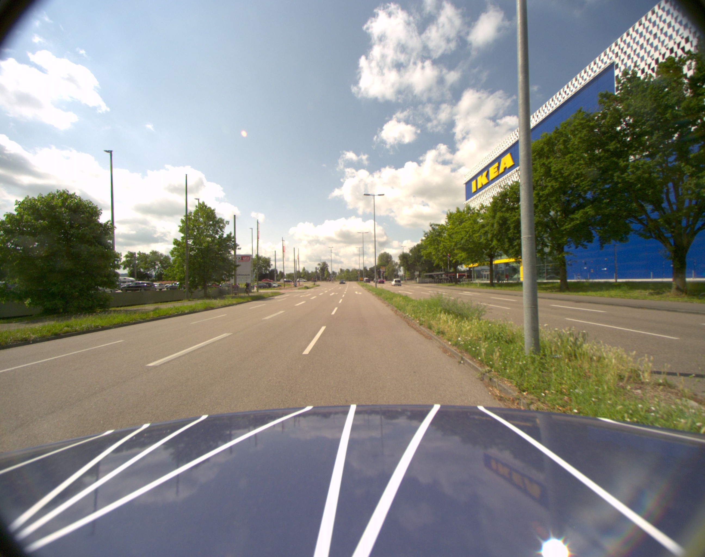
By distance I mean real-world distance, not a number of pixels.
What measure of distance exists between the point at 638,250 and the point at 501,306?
31993 mm

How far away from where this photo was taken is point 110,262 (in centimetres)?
1359

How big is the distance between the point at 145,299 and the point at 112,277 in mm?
12760

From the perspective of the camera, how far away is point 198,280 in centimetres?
2530

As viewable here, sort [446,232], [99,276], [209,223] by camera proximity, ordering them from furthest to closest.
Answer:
1. [446,232]
2. [209,223]
3. [99,276]

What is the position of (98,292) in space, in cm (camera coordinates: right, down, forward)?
(-1509, 67, 1460)

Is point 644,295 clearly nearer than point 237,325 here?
No

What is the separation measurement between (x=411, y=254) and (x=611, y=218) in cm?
5688

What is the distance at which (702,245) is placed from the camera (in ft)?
83.7

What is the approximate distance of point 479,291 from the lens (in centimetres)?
3107

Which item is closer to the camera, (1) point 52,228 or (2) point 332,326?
(2) point 332,326

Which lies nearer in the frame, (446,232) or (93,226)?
(93,226)

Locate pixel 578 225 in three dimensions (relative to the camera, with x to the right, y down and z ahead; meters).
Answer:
(17.73, -4.41, 19.52)

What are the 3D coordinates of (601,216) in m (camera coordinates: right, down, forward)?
(18.68, -4.91, 18.67)

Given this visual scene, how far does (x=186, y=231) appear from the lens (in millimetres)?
22016

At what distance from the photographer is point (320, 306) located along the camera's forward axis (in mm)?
16111

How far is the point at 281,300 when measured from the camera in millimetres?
23109

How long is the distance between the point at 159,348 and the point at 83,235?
1118 cm

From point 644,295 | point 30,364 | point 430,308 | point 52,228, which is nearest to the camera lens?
point 30,364

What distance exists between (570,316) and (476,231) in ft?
81.3

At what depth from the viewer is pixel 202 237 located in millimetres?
24763

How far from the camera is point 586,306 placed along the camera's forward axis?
15360 millimetres

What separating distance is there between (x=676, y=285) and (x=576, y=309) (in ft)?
27.4
